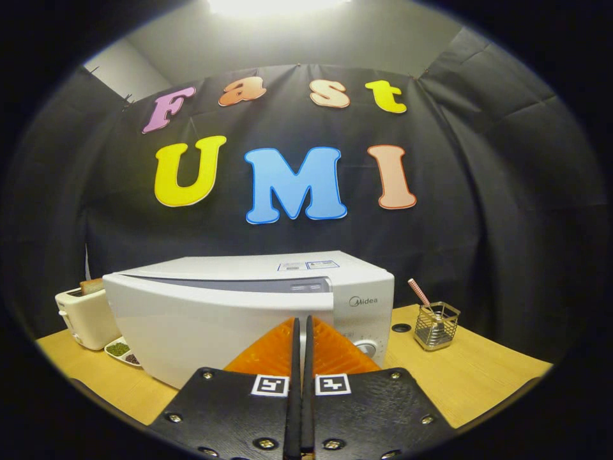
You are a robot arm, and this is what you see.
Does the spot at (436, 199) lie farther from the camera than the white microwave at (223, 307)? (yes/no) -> Yes.
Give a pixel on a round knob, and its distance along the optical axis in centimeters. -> (366, 346), 19.9 cm
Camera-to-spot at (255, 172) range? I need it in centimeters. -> 66.3 cm.
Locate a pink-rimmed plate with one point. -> Not in view.
